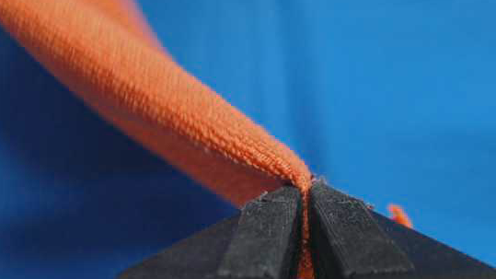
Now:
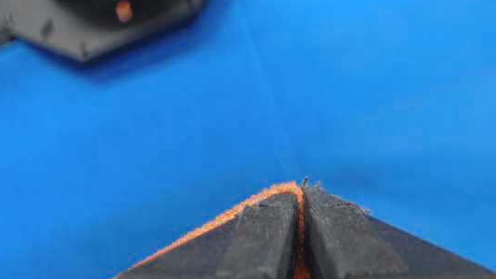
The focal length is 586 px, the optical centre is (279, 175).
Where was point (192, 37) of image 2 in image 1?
out of view
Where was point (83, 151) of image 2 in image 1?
out of view
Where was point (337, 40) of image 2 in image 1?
out of view
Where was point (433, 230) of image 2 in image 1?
out of view
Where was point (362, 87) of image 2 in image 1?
out of view
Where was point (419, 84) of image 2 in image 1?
out of view
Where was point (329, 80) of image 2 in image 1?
out of view
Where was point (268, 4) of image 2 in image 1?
out of view
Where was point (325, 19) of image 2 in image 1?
out of view
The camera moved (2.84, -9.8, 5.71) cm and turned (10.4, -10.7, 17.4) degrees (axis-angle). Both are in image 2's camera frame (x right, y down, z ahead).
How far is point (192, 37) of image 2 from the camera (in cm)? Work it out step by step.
Same point in image 1: out of view, so can't triangulate
Depth ≈ 39.6 cm
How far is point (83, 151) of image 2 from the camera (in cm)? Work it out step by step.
Same point in image 1: out of view, so can't triangulate
Depth ≈ 37.9 cm
